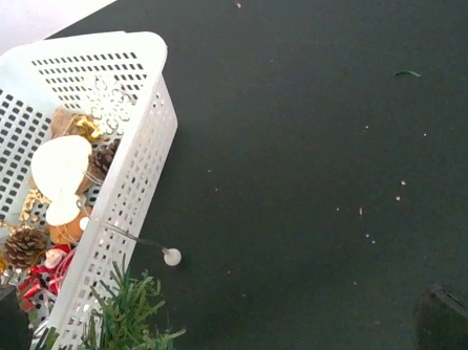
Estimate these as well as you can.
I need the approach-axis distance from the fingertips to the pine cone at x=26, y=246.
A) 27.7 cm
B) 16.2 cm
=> A
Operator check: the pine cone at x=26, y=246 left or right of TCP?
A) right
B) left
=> B
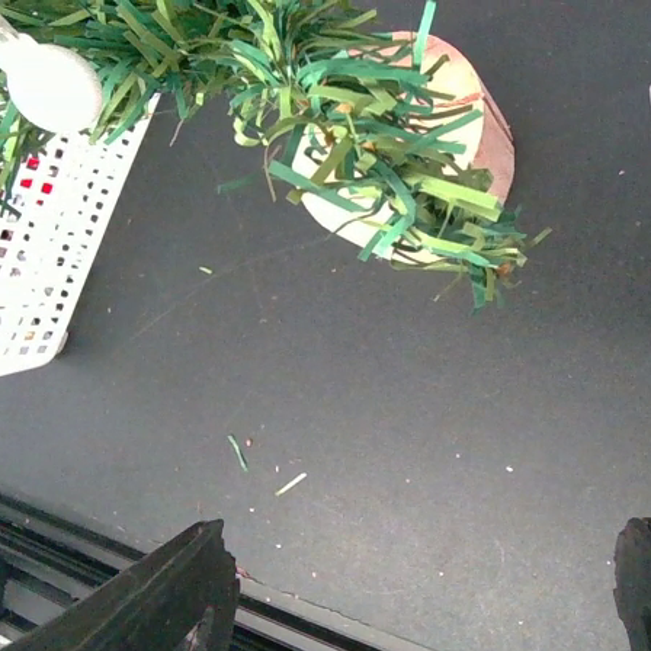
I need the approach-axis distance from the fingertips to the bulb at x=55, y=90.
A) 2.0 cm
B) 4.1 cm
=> B
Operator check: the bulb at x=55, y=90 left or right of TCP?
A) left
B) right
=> A
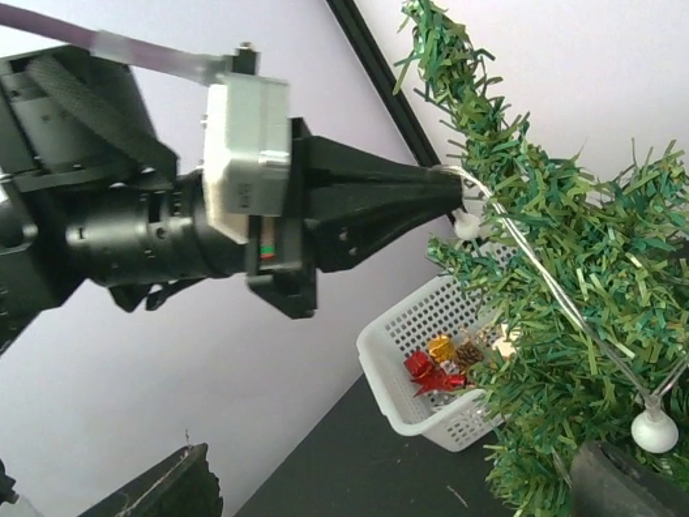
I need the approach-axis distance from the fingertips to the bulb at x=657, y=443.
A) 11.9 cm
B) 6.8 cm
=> B
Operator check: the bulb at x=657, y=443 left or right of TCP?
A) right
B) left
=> A
